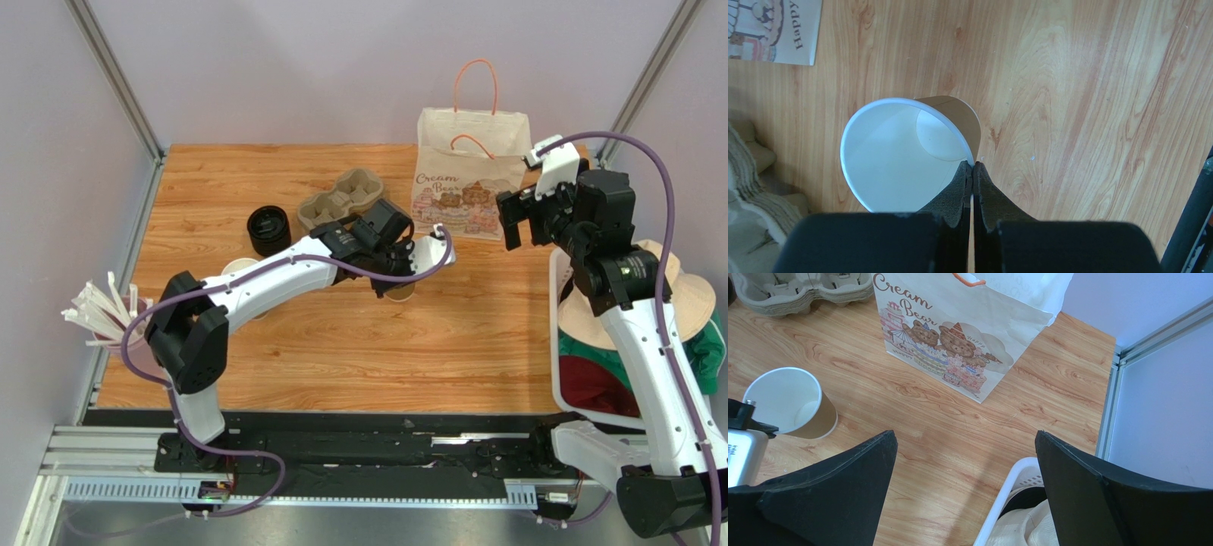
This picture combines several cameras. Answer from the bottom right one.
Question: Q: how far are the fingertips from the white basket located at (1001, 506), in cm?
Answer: 22.7

